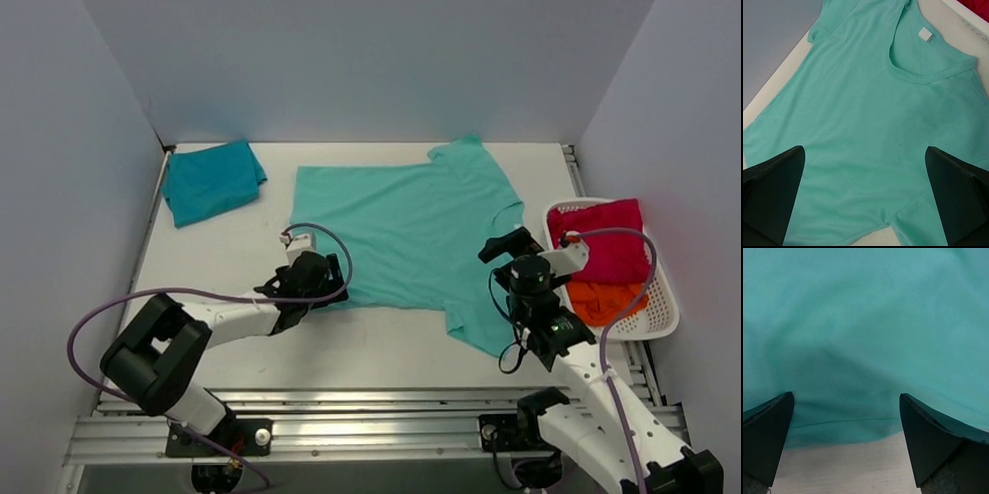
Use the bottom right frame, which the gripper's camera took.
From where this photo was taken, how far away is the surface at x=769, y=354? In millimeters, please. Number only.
142
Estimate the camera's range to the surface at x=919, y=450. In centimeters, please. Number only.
10.6
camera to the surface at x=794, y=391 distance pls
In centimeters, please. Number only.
15.0
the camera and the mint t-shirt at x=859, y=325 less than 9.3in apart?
yep
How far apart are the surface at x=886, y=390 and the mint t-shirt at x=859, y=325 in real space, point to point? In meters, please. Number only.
0.060
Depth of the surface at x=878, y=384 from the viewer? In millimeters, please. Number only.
172
